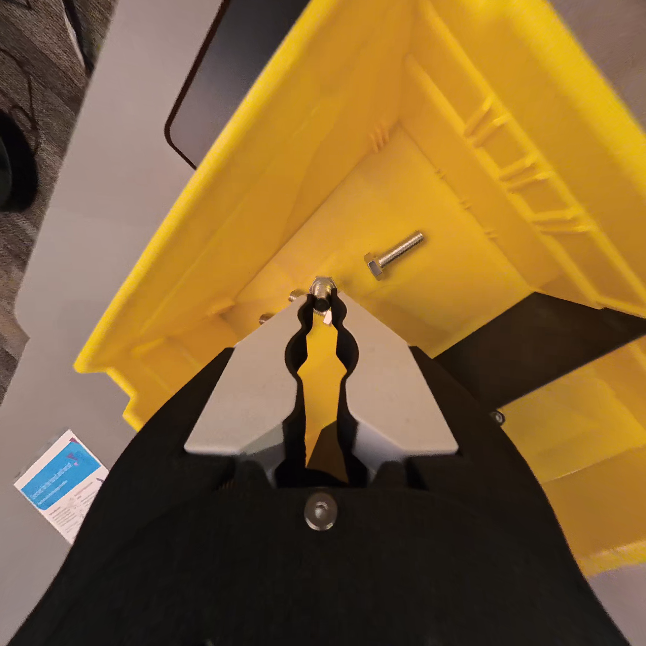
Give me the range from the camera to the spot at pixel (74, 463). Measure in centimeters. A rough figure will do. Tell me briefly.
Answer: Approximately 38 centimeters.
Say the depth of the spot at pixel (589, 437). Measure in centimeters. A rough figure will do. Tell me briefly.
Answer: I'd say 19 centimeters.
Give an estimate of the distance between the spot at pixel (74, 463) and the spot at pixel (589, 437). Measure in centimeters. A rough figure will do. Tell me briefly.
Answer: Best guess: 57 centimeters.
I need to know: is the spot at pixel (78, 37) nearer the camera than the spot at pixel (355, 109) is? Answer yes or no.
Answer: No
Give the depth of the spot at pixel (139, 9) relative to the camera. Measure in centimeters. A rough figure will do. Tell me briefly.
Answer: 17 centimeters from the camera.
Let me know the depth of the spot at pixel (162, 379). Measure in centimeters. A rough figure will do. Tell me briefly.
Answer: Depth: 16 centimeters.
